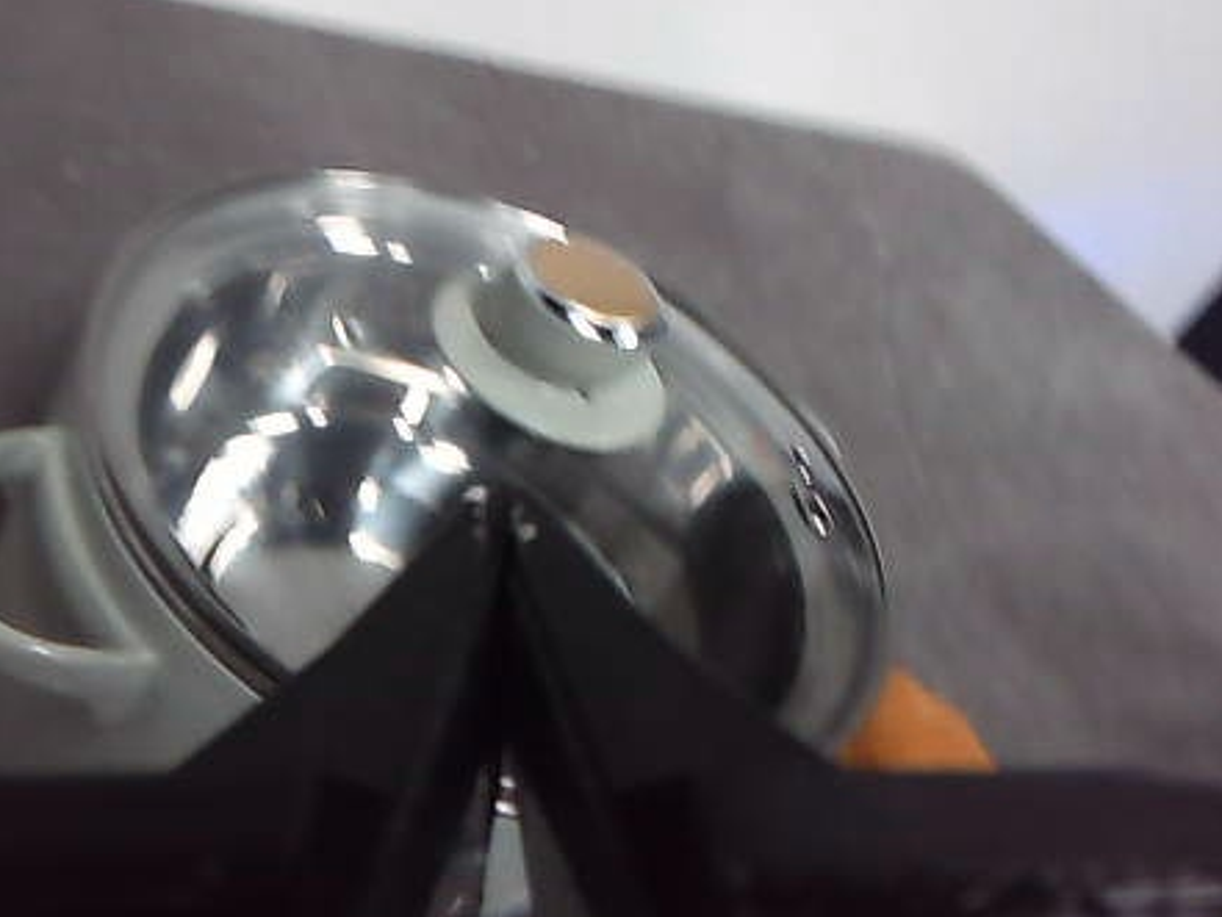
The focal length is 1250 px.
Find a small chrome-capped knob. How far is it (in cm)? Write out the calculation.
Position in the image: (550, 339)
Edges: (439, 346), (649, 346)
Apparent size = 649 - 439 = 210 px
Actual size ~ 5.4 cm
Distance from the camera = focal length * actual size / apparent size = 1250 * 5.4 / 210 = 32.1 cm
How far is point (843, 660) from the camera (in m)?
0.340
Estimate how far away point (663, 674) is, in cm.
9.1
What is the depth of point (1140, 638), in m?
0.657
